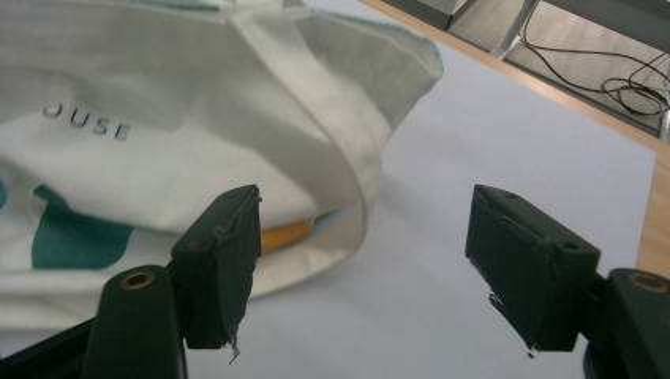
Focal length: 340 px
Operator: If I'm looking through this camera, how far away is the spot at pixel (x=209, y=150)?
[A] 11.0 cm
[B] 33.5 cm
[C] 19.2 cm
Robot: [C] 19.2 cm
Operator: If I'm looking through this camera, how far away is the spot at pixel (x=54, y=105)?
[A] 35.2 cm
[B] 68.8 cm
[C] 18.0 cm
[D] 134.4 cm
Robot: [C] 18.0 cm
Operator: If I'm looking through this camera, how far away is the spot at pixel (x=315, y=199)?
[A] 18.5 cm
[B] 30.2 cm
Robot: [A] 18.5 cm
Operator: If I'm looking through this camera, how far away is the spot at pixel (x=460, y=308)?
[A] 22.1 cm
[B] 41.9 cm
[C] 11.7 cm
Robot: [A] 22.1 cm
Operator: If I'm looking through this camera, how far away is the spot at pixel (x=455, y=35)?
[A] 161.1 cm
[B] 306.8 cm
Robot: [A] 161.1 cm
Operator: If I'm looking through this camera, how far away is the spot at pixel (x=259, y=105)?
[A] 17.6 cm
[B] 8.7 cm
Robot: [A] 17.6 cm
